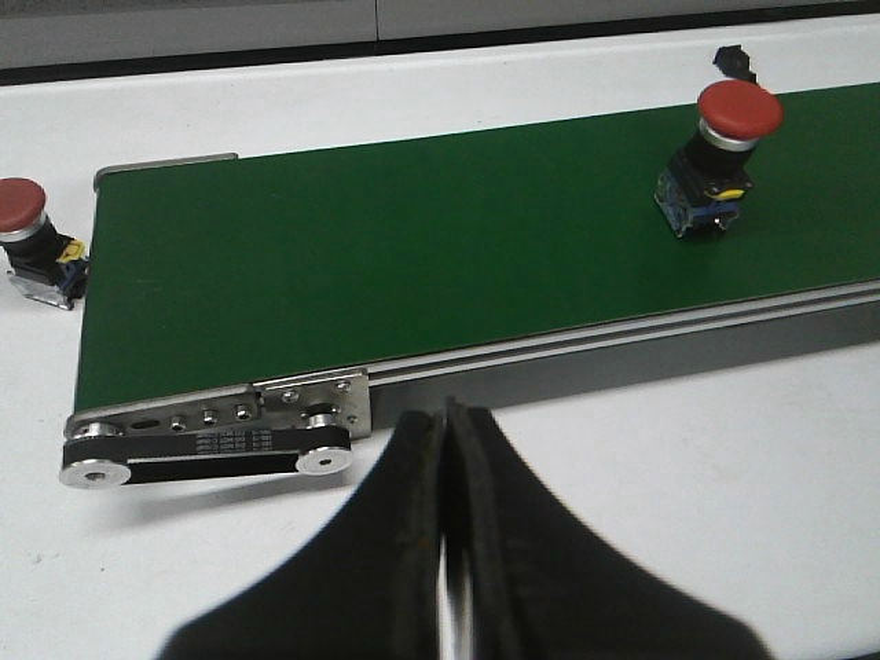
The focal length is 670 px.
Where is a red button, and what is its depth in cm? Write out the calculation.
Position in the image: (737, 109)
Edges: (701, 97), (780, 123)
Size in the image = √((780 - 701)² + (123 - 97)²) = 83 px
Real size ≈ 3.7 cm
Depth = focal length × real size / size in the image = 670 × 3.7 / 83 = 29.9 cm
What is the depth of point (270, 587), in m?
0.07
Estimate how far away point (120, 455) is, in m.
0.28
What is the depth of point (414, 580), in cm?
7.0
